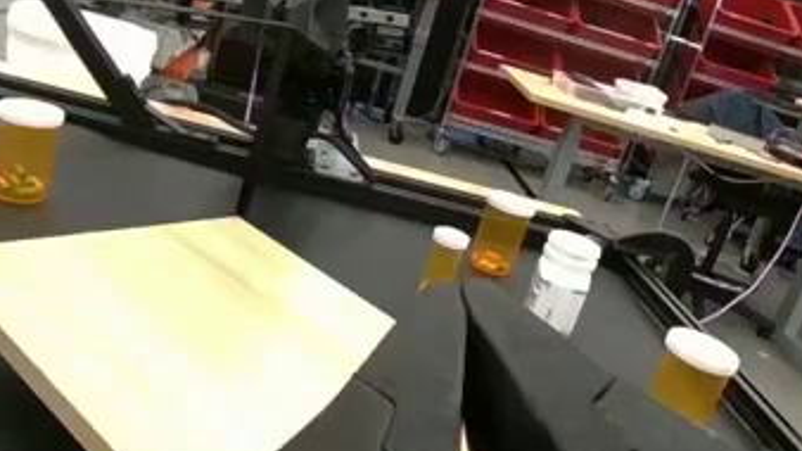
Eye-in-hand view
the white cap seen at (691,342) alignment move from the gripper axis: right by 7 in, down by 9 in
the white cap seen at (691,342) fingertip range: 17 in
